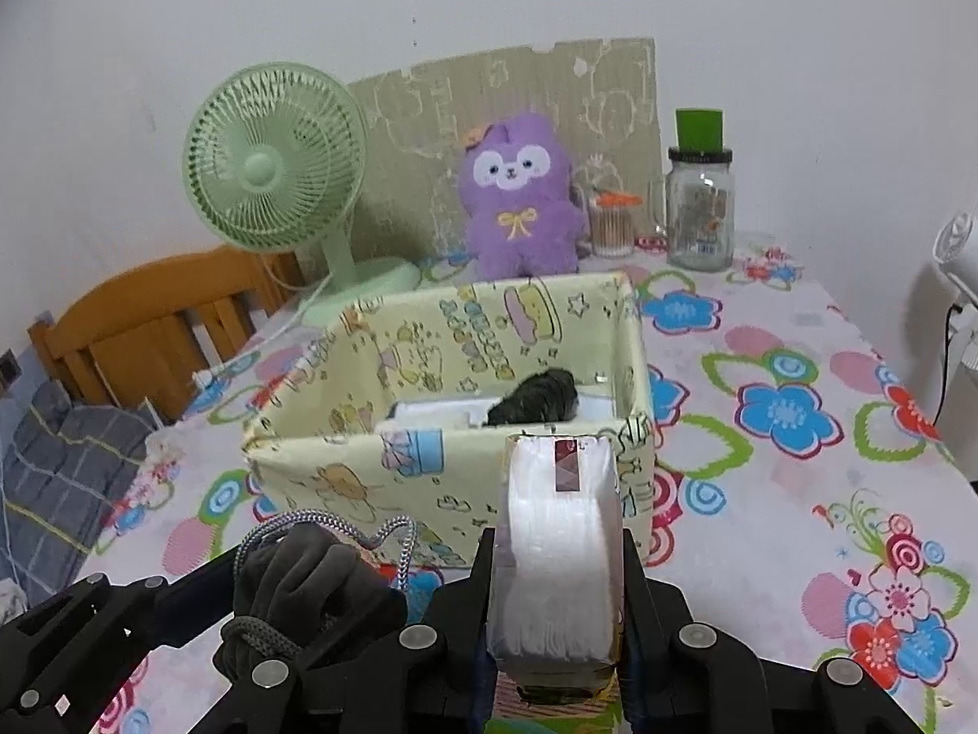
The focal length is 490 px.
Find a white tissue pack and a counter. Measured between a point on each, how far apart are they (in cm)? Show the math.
White tissue pack: at (558, 552), depth ~ 8.9 cm
Counter: at (833, 512), depth ~ 25.1 cm
Offset in the image plane ~ 16.7 cm
Depth offset = 25.1 - 8.9 = 16.2 cm
Straight-line distance = sqrt(offset in the image plane**2 + depth offset**2) = sqrt(16.7**2 + 16.2**2) = 23.3 cm
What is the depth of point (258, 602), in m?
0.109
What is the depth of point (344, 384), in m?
0.298
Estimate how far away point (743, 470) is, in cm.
28.7
